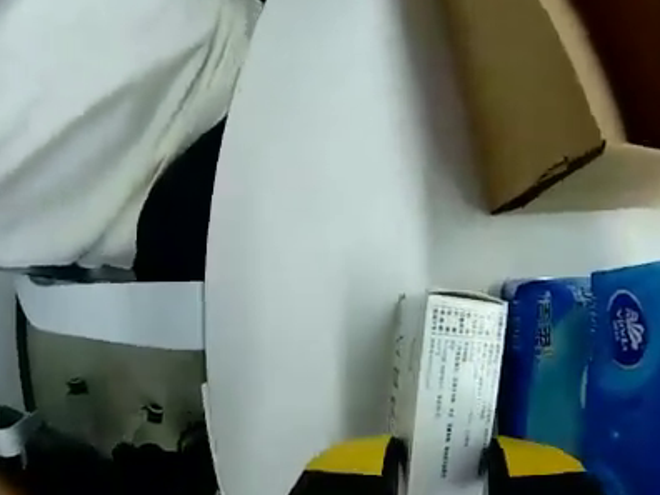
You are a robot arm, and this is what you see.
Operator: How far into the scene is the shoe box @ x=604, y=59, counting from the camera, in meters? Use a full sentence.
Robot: From where the picture was taken, the shoe box @ x=604, y=59 is about 0.187 m away.
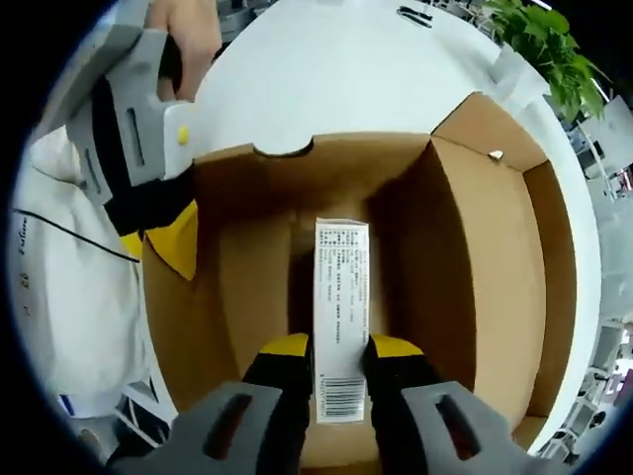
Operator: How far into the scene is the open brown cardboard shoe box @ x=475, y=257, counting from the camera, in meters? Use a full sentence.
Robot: From where the picture was taken, the open brown cardboard shoe box @ x=475, y=257 is about 0.083 m away.
